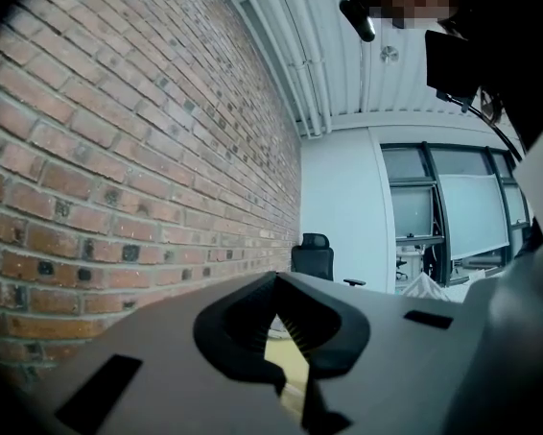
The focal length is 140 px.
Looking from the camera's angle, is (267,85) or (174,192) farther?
(267,85)

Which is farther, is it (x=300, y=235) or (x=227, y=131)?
(x=300, y=235)

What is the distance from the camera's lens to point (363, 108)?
60.80 inches

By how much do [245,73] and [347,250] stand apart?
6.188 feet

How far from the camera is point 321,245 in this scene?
5.150ft

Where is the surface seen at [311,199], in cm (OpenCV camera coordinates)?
(52.6, -23.8, 186.2)

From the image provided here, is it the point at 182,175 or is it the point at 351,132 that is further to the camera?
the point at 351,132

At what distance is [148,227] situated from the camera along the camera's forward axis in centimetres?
30.2

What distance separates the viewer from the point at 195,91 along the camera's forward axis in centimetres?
37.0

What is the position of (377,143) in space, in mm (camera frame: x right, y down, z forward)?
(1500, -1017, 1605)

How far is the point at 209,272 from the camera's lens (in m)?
0.50

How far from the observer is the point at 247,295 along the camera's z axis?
0.256 feet

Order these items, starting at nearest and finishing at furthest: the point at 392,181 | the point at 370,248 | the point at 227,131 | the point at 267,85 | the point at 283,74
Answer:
the point at 227,131 → the point at 267,85 → the point at 283,74 → the point at 370,248 → the point at 392,181

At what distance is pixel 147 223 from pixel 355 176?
80.24 inches

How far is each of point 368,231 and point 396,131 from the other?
1.63m

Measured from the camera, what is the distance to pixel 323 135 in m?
1.95

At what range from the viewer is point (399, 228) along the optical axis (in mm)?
1656

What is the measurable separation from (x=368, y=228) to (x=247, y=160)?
1.56 m

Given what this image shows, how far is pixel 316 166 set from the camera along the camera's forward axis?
191.2 cm

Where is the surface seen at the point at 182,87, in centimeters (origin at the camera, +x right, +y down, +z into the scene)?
(-29.6, -41.7, 32.3)

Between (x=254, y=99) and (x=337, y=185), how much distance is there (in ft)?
4.71

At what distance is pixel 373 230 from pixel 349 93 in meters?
1.82

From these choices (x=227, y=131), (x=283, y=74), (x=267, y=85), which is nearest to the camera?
(x=227, y=131)
